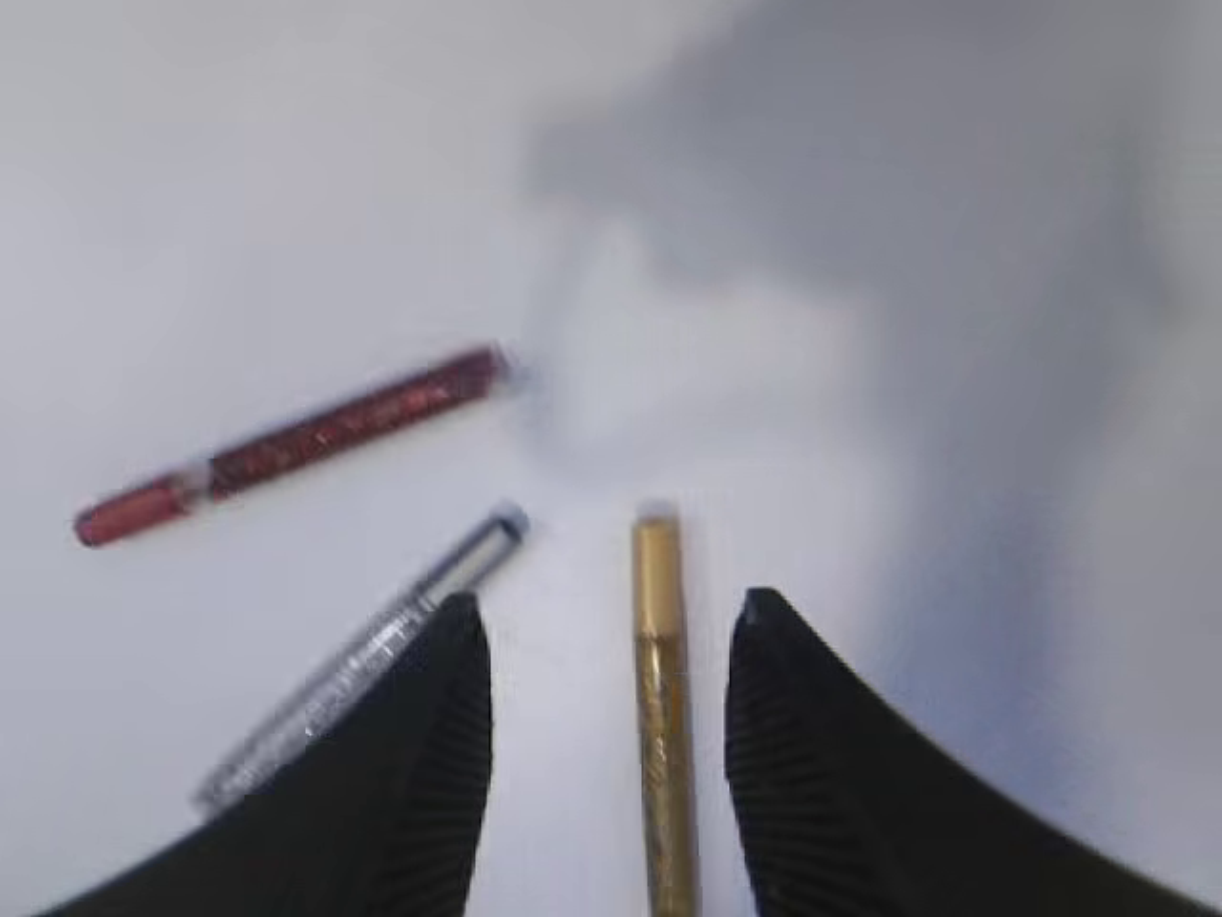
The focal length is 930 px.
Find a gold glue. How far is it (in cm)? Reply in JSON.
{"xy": [663, 726], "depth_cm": 26.3}
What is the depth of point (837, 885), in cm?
7.3
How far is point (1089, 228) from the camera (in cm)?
25.1
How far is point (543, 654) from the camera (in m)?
0.276
